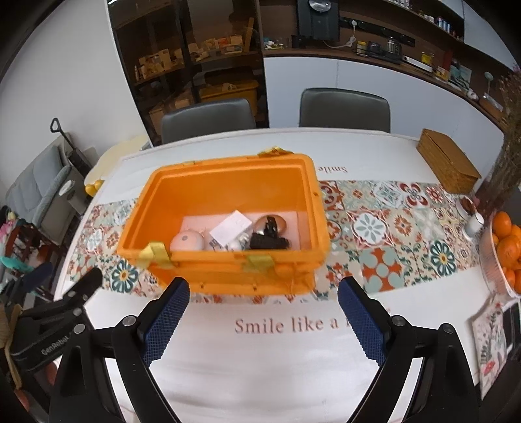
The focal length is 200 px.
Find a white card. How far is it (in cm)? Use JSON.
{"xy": [236, 224], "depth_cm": 39.3}
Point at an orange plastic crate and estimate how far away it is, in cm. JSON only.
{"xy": [248, 184], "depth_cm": 36.1}
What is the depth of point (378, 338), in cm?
6.5
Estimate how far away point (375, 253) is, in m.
0.36
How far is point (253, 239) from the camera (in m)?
0.35
